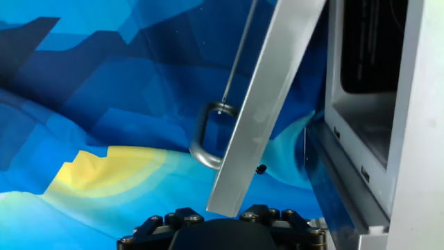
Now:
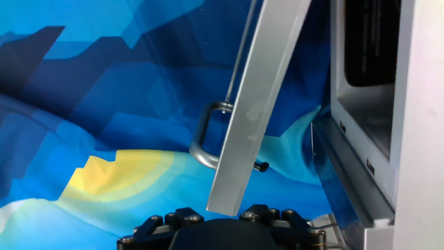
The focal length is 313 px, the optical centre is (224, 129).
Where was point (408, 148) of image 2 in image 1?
[407, 157]
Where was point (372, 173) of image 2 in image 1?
[366, 180]
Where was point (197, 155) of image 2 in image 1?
[197, 154]
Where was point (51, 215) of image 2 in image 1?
[36, 210]
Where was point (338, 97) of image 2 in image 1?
[333, 103]
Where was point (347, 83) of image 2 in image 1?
[343, 90]
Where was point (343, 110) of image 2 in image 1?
[338, 116]
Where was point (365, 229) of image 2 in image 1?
[361, 235]
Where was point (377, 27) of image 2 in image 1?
[375, 36]
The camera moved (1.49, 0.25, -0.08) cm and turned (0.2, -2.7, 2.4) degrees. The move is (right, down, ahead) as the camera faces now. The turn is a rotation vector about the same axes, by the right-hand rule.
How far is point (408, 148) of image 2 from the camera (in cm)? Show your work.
Same point in image 1: (407, 157)
Lens distortion: small
Corrected for the turn = (407, 157) rotated by (-0.2, 2.7, -2.4) degrees = (429, 151)
Parallax in x = 429 − 408 = 21 px
Pixels from centre = 429 − 224 = 205 px
Depth = (focal length × move right − pixels from centre × move ahead) / parallax = (313 × 1.49 − 205 × (-0.08)) / 21 = (466.37 − (-16.4)) / 21 = 482.77 / 21 = 23.0 cm
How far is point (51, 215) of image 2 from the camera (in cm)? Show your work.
Same point in image 1: (36, 210)
Lens distortion: small
Corrected for the turn = (36, 210) rotated by (-0.2, 2.7, -2.4) degrees = (59, 216)
Parallax in x = 59 − 51 = 8 px, too small to triangulate
Depth ≈ 63.0 cm
